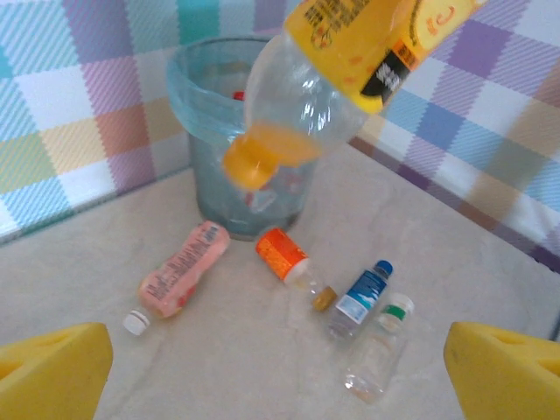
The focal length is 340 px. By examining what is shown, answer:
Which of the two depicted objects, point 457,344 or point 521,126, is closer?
point 457,344

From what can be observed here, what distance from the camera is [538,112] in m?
0.64

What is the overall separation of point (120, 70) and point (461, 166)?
736 mm

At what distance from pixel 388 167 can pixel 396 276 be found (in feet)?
1.34

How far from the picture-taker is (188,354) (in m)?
0.48

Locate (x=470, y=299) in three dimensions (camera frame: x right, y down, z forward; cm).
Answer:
(34.3, 15.6, 59.8)

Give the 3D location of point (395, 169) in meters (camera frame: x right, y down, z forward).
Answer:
(0.326, -0.113, 0.924)

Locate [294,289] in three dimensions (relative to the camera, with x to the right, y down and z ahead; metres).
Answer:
(0.032, 0.130, 0.574)

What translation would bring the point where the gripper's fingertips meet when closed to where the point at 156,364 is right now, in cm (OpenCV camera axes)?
(-16.2, 17.3, 37.1)

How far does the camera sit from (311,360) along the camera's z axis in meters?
0.49

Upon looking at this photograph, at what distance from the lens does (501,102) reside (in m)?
0.68

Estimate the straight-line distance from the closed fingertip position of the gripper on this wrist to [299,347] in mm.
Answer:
444

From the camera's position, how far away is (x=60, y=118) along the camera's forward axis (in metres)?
0.55

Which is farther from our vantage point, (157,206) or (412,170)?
(412,170)

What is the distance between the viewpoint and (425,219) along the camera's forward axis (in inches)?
29.04

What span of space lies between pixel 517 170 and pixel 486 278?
0.815ft

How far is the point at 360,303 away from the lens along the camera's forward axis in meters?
0.51

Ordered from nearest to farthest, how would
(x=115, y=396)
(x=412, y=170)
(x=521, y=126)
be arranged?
(x=115, y=396) → (x=521, y=126) → (x=412, y=170)

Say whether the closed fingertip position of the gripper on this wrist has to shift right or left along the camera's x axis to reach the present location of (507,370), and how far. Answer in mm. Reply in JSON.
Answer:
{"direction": "right", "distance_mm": 47}

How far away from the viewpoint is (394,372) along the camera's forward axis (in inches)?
19.38

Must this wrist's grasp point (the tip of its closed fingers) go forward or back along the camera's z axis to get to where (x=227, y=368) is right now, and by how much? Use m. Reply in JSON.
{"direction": "forward", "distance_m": 0.377}

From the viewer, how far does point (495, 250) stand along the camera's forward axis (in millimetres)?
692

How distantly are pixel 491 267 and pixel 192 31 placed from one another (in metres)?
0.71

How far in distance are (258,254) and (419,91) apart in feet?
1.78

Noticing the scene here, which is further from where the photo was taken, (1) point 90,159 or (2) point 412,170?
(2) point 412,170

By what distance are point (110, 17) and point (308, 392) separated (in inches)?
24.14

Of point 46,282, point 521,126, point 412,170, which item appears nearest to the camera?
point 46,282
